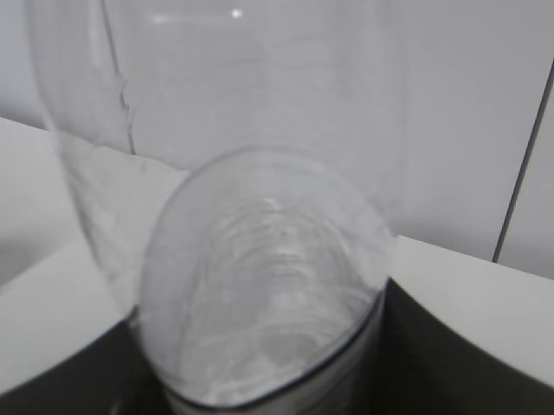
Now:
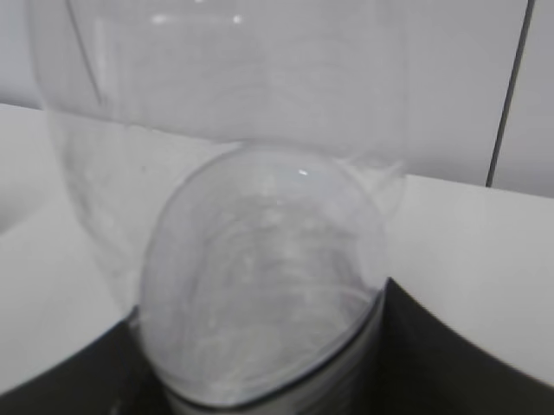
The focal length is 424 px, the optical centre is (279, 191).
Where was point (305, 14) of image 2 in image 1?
[334, 90]
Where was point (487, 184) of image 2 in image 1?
[494, 260]
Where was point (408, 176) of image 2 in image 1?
[419, 243]
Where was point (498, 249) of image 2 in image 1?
[500, 327]
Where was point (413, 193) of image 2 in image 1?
[423, 261]
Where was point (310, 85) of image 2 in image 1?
[333, 151]
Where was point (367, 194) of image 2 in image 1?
[379, 259]
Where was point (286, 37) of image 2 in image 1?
[316, 108]
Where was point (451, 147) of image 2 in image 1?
[461, 220]
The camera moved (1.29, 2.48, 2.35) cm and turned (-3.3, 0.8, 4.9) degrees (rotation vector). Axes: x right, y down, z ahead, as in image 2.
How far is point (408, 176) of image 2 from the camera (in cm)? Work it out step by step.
In image 1: (419, 243)
Lens distortion: small
Without the rotation = (419, 243) rotated by (3.3, -0.8, -4.9) degrees = (415, 206)
Parallax in y = 206 - 176 = 30 px
Pixels from centre = 206 - 191 = 15 px
Depth = (focal length * move down - pixels from centre * move ahead) / parallax = (424 * 2.48 - 15 * 2.35) / 30 = (1051.52 - 35.25) / 30 = 1016.27 / 30 = 33.9 cm
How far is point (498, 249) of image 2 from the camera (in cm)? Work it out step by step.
In image 1: (500, 327)
Lens distortion: small
Without the rotation = (500, 327) rotated by (3.3, -0.8, -4.9) degrees = (499, 281)
Parallax in y = 281 - 249 = 32 px
Pixels from centre = 281 - 191 = 90 px
Depth = (focal length * move down - pixels from centre * move ahead) / parallax = (424 * 2.48 - 90 * 2.35) / 32 = (1051.52 - 211.5) / 32 = 840.02 / 32 = 26.3 cm
